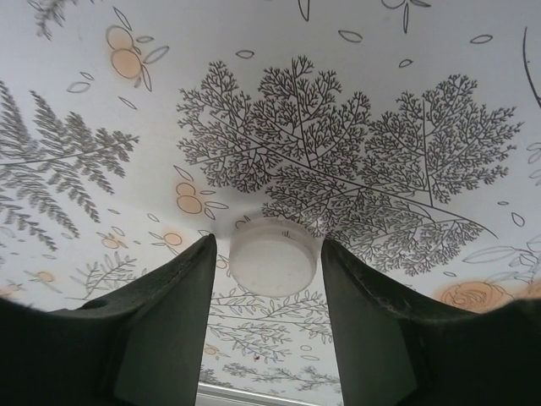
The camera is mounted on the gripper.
The gap from the gripper tips to the whitish cap seen at (272, 258) is around 1.6 centimetres.
